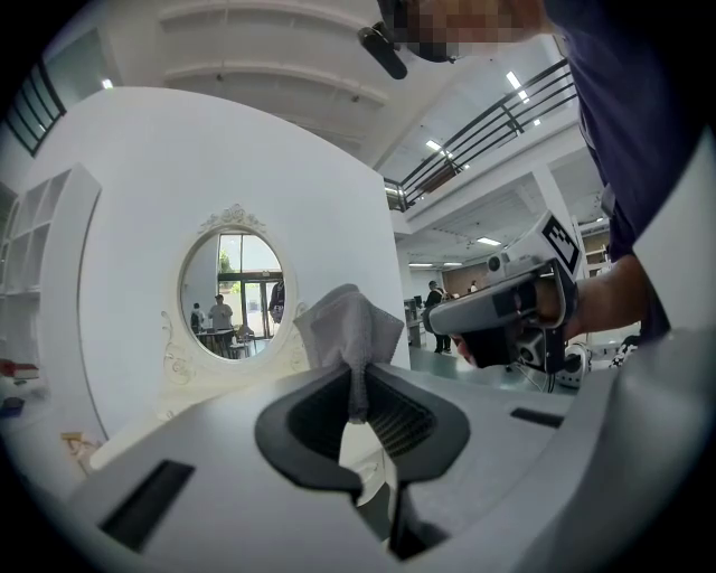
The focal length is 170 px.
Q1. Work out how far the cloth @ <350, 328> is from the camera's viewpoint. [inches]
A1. 4.3 in.

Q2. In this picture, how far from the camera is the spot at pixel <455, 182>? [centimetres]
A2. About 215.4 cm.

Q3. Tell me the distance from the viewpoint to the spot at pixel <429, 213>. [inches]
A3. I'd estimate 109.2 in.

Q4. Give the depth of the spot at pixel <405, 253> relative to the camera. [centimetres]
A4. It's about 484.1 cm away.

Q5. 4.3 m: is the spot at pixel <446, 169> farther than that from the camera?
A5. nope

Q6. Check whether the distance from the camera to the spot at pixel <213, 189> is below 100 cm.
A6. yep

